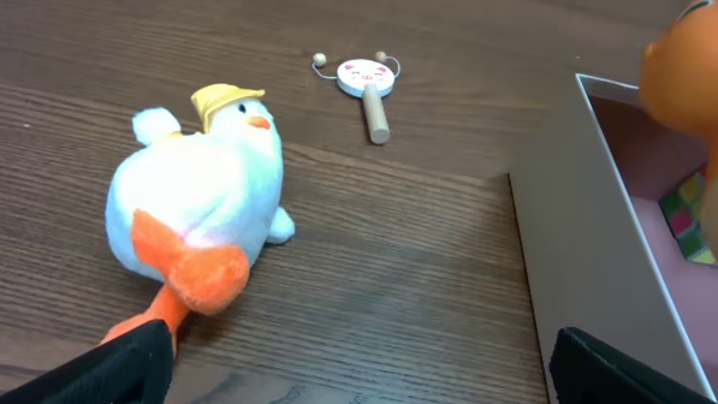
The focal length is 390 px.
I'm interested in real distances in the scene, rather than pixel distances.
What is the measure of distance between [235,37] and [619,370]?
1.246 feet

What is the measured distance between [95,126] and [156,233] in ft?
0.536

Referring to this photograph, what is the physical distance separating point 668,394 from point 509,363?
167 millimetres

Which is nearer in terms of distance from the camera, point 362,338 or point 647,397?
point 647,397

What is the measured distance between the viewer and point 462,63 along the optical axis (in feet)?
1.292

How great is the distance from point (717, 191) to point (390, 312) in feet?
0.518

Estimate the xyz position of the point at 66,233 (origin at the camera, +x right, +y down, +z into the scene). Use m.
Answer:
(-0.165, 0.018, 0.221)

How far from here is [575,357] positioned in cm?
8.5

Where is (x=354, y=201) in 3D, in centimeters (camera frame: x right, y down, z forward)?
(-0.3, 0.0, 26.7)

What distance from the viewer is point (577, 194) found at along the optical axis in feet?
0.686

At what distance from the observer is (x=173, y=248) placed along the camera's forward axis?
16.0cm

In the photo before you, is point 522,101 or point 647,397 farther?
point 522,101

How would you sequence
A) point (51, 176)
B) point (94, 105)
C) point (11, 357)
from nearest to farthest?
point (11, 357), point (51, 176), point (94, 105)

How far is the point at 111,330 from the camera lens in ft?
0.612

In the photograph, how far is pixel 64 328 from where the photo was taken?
192mm

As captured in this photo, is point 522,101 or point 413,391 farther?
point 522,101

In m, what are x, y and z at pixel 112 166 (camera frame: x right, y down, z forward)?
(-0.160, -0.023, 0.254)

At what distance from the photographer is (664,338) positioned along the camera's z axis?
0.462 ft

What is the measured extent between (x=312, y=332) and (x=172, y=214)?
9.5cm

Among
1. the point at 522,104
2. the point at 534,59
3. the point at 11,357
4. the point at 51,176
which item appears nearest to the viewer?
the point at 11,357

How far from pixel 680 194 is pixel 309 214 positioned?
0.282 meters

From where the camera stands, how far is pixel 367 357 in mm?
205

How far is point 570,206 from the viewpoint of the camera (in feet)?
0.700
